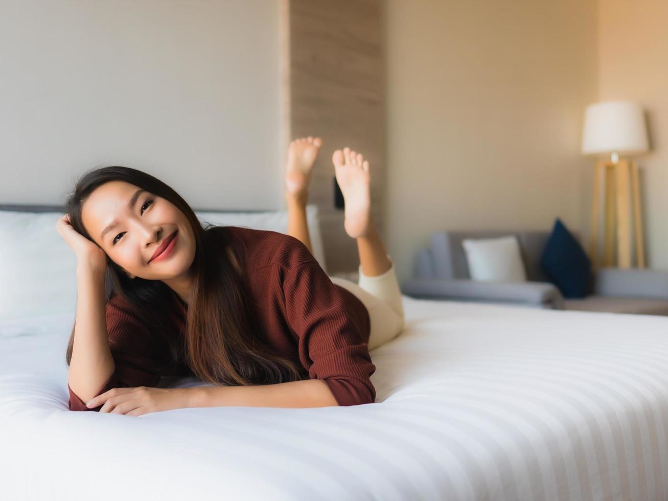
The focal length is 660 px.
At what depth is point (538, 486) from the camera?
3.12 feet

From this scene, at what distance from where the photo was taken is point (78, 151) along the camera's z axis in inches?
103

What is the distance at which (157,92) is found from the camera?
9.25ft

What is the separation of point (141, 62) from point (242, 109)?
51 centimetres

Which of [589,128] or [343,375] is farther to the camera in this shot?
[589,128]

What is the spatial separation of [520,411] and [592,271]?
3423 mm

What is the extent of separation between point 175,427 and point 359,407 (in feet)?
1.00

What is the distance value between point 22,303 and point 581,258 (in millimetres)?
3261

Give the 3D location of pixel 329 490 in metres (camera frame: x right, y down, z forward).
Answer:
(0.00, 0.28, 0.78)

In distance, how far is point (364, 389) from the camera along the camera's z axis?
1179 mm

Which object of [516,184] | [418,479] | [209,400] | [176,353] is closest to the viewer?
[418,479]

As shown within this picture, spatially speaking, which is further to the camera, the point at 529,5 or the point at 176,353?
the point at 529,5

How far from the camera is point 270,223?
2721 millimetres

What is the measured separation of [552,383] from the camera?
1.23 meters

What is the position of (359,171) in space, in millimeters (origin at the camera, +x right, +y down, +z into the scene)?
(79, -249, 2093)

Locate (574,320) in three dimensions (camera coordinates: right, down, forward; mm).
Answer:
(775, 226, 2130)

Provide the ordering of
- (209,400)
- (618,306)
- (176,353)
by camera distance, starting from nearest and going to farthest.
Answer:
(209,400) → (176,353) → (618,306)

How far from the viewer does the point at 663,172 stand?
4719 mm

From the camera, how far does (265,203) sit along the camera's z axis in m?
3.21

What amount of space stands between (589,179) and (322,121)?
2600 mm

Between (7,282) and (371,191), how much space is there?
1.97 m

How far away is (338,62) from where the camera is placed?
336 cm

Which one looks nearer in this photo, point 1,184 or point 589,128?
point 1,184
